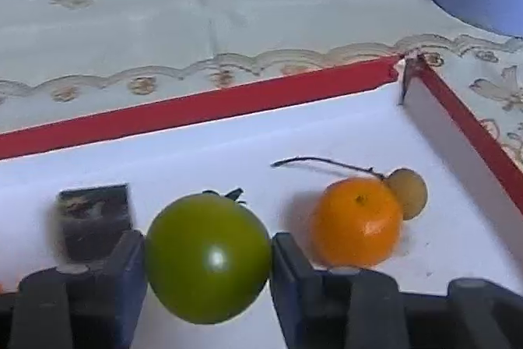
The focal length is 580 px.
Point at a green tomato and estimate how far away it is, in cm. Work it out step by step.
Pixel: (208, 258)
Edges: (203, 192), (213, 324)
Apparent size = sqrt((213 - 203)^2 + (324 - 192)^2) = 132 px
Physical size ≈ 3.3 cm
Depth = focal length * physical size / apparent size = 580 * 3.3 / 132 = 14.5 cm
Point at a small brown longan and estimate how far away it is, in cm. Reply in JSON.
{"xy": [408, 191], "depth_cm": 27.1}
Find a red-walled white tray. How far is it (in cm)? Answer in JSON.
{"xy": [142, 117], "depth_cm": 31.2}
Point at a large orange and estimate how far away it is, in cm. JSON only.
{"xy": [356, 222], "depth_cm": 24.5}
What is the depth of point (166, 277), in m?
0.135
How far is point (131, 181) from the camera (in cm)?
30.7
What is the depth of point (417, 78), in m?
0.337
